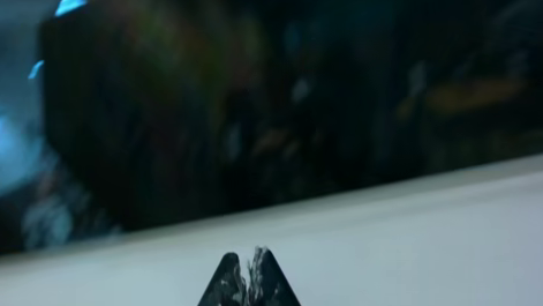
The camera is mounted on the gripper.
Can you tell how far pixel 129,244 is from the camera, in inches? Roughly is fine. 27 in
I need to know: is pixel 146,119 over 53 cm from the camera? Yes
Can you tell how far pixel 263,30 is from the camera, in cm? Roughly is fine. 61 cm
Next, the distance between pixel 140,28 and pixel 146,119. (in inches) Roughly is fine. 6 in
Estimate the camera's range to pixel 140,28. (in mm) 638 mm
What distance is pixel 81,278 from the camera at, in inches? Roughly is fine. 28 in
